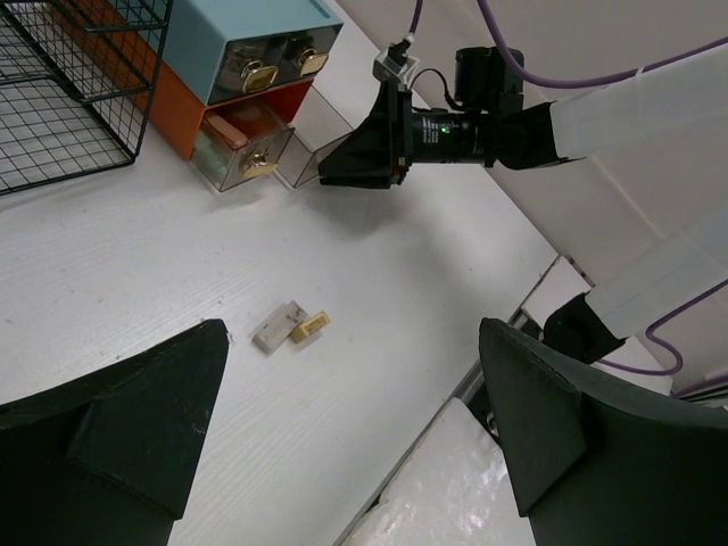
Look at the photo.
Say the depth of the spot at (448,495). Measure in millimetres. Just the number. 417
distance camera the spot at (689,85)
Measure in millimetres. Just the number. 340
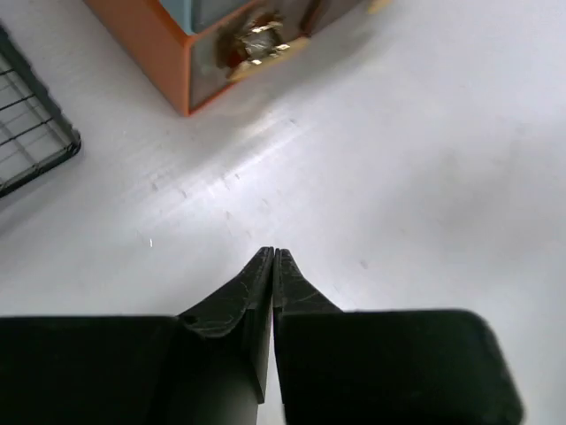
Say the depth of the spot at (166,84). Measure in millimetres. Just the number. 159
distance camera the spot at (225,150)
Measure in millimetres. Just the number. 185
